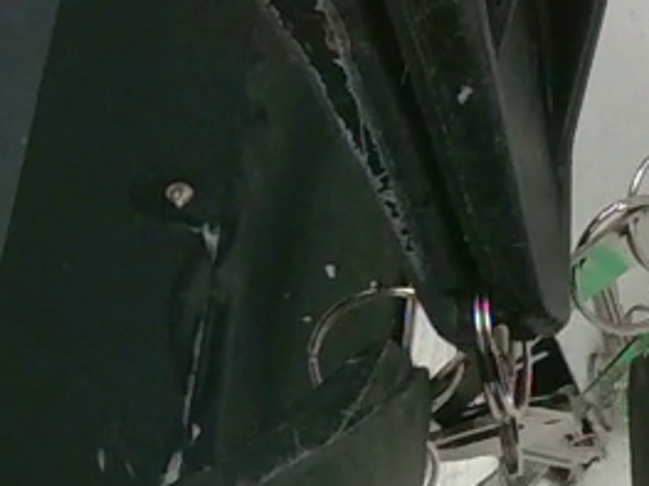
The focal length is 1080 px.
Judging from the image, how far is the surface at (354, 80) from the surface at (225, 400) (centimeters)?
Best guess: 23.0 cm.
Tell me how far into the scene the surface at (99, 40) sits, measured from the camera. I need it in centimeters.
39.5 cm, roughly.
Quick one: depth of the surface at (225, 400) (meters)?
Its depth is about 0.343 m.
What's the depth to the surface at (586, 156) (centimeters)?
It's about 34.1 cm away.
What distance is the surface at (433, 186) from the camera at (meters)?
0.129 m or so.
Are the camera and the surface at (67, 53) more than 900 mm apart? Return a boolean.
False
